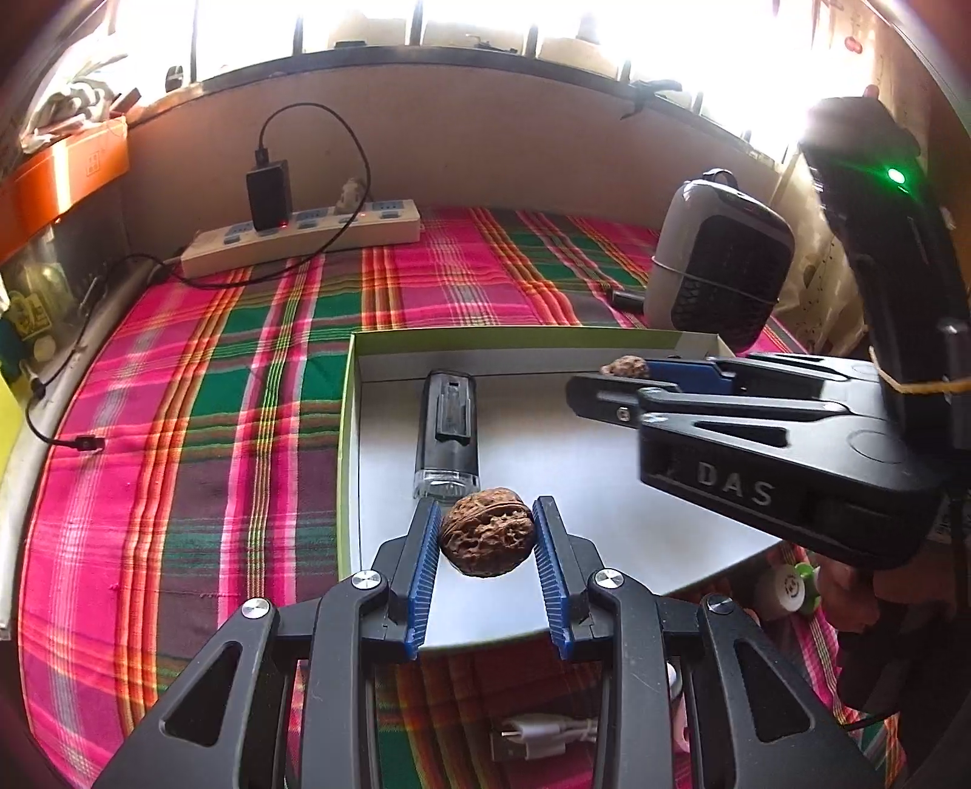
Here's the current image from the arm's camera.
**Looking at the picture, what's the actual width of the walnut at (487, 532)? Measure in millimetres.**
roughly 27 mm

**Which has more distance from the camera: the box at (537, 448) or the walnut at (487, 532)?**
the box

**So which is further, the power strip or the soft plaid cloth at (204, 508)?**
the power strip

